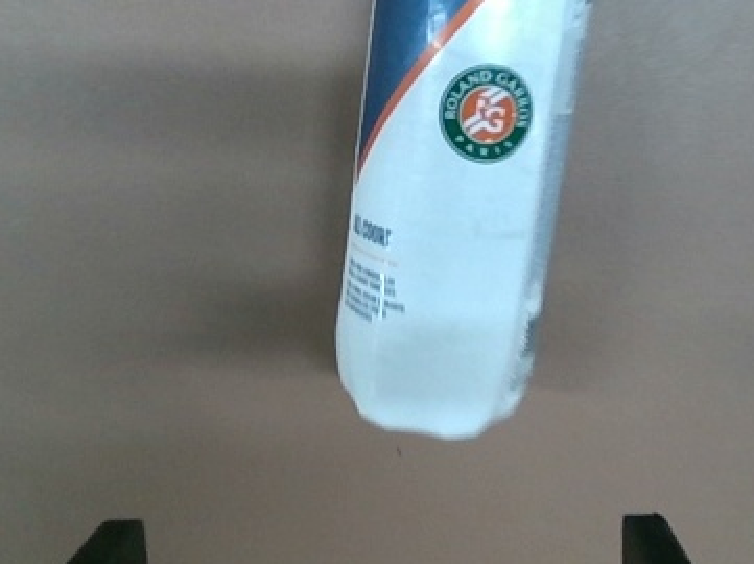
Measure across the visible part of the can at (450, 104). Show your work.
Real size ≈ 7.0 cm
Edge pixels: (364, 95), (571, 118)
Size in pixels = sqrt((571 - 364)^2 + (118 - 95)^2) = 208 px
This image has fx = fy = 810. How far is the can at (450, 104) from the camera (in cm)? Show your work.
Distance from the camera = focal length * real size / size in pixels = 810 * 7.0 / 208 = 27.3 cm
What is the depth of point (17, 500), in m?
0.376
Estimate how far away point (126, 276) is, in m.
0.345
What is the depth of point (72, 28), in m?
0.321
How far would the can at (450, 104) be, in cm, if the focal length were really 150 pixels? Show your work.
Distance from the camera = focal length * real size / size in pixels = 150 * 7.0 / 208 = 5.0 cm
